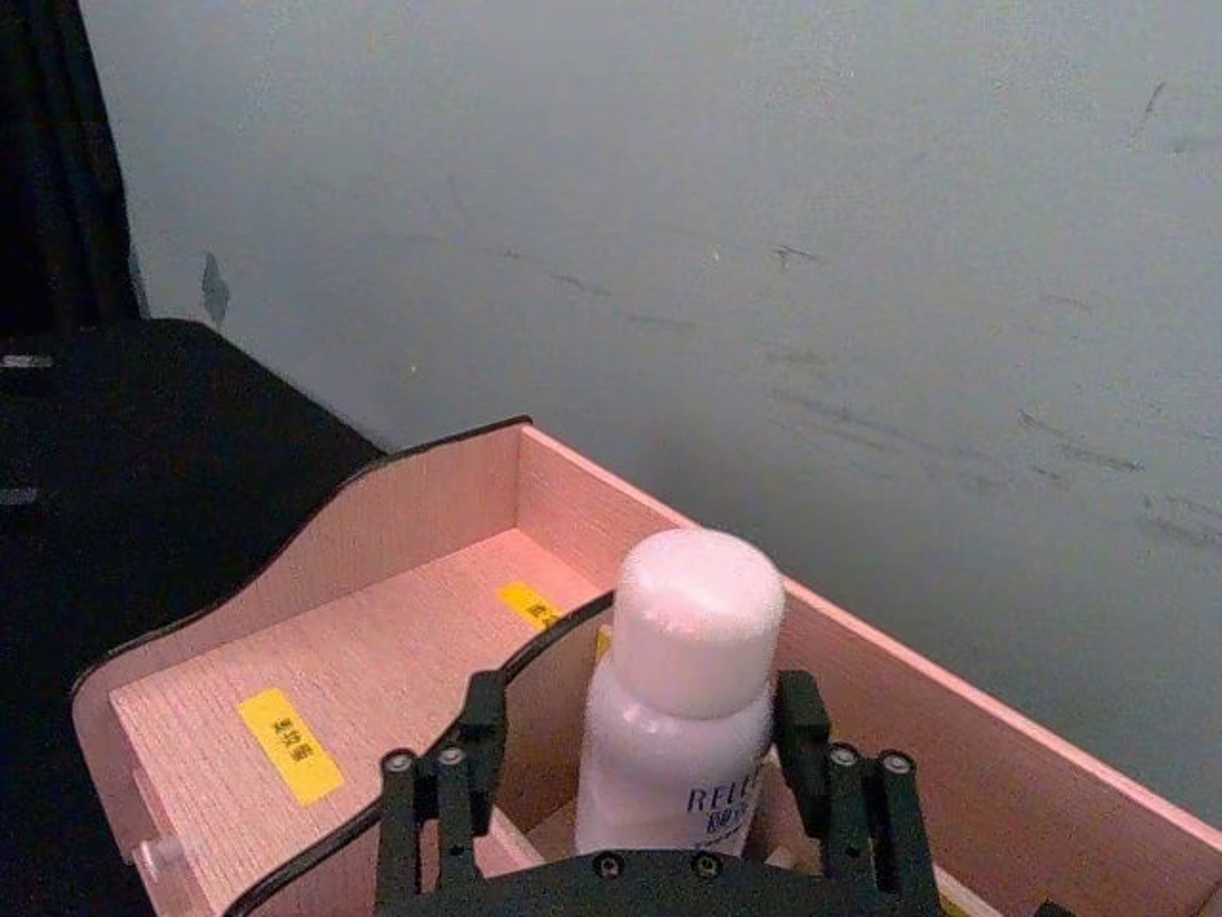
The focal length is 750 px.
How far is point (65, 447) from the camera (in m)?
0.54
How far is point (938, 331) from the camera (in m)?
0.27
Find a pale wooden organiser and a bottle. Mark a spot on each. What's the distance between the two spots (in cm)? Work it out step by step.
Pale wooden organiser: at (371, 619), depth ≈ 29.3 cm
Bottle: at (676, 740), depth ≈ 15.4 cm
Difference in the image plane ≈ 10.6 cm
Depth difference = 29.3 - 15.4 = 13.9 cm
Straight-line distance = sqrt(difference in the image plane^2 + depth difference^2) = sqrt(10.6^2 + 13.9^2) = 17.5 cm
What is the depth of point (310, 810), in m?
0.22
